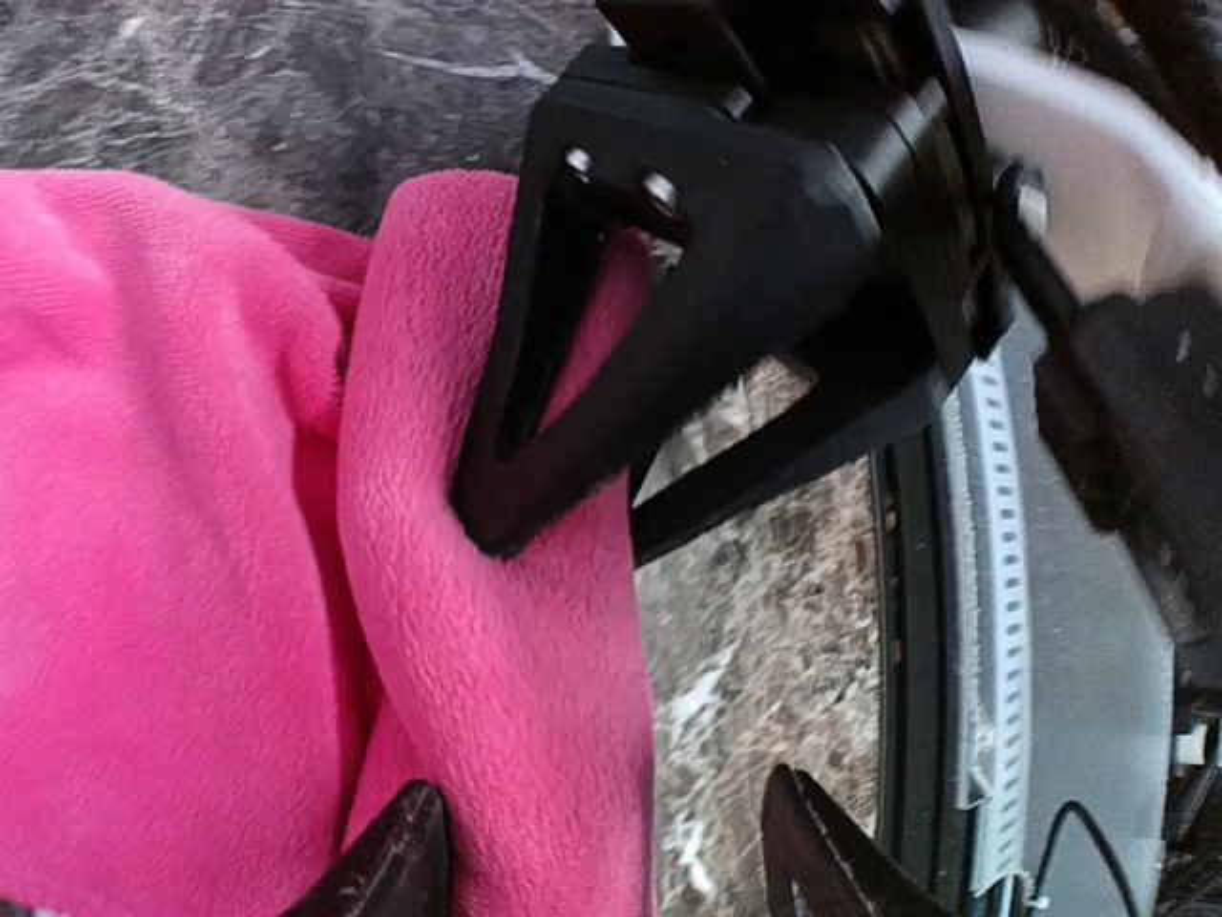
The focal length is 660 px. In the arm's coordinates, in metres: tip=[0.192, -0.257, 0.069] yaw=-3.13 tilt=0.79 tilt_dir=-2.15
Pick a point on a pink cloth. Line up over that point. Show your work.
Pink cloth: pixel (260, 631)
Where the gripper would land: (596, 801)
Error right in the image ~ -0.051 m
Error up in the image ~ 0.027 m
Image right, in the arm's axes = (cos(yaw), sin(yaw)) = (cos(-3.13), sin(-3.13)) = (-1.000, -0.012)
Image up, in the arm's axes = (-sin(yaw), cos(yaw)) = (0.012, -1.000)
Move = error right * image right + error up * image up = -0.051 * (-1.000, -0.012) + 0.027 * (0.012, -1.000) = (0.051, -0.026) m
Goal = tip + move = (0.192, -0.257) + (0.051, -0.026) = (0.243, -0.283) m
Distance to move = sqrt(0.051**2 + (-0.026)**2) = 0.057 m
Lined up already (within 0.02 m)? 0.057 >= 0.02, so no
